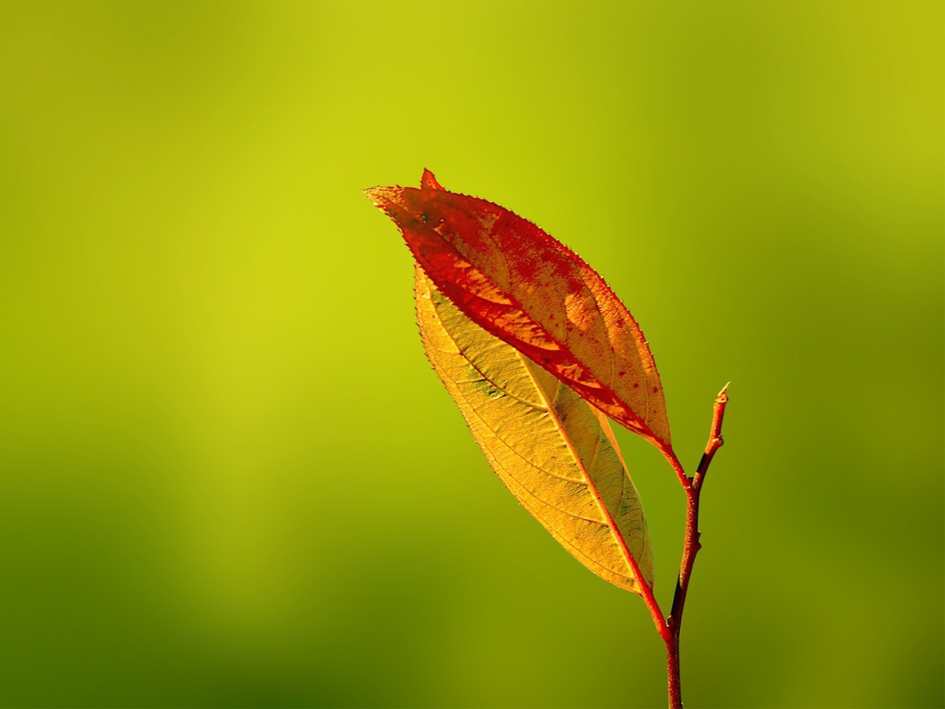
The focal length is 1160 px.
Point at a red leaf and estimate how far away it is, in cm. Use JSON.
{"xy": [532, 298], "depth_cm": 16.4}
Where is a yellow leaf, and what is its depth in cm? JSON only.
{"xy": [541, 442], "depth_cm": 18.2}
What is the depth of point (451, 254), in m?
0.159
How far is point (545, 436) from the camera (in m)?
0.183
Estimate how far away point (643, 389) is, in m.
0.166
